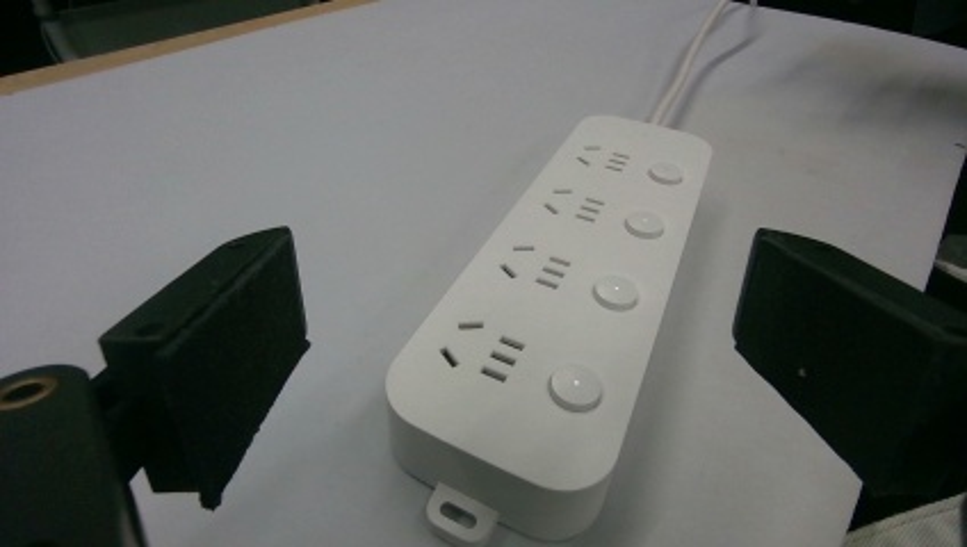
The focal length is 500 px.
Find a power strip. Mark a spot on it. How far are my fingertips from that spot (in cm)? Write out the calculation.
Where the fingertips would meet: at (527, 282), depth ≈ 11.2 cm
Power strip: at (559, 331), depth ≈ 15.7 cm
Ahead = object depth - fingertip depth = 15.7 - 11.2 = 4.5 cm
Right of the fingertips ≈ 1.4 cm
Down from the fingertips ≈ 1.6 cm
Total distance = sqrt(ahead^2 + right^2 + down^2) = sqrt(4.5^2 + 1.4^2 + 1.6^2) = 5.0 cm
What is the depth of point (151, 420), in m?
0.061
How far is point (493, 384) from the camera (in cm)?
14.2
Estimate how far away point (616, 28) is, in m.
0.477
